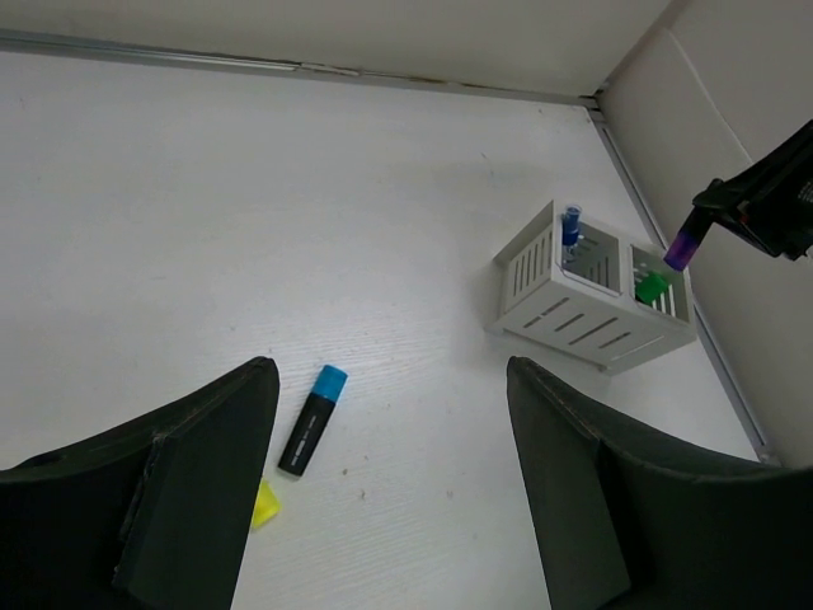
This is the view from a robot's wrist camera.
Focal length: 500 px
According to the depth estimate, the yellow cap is 41.1 cm from the camera.
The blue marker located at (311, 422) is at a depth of 45.2 cm.
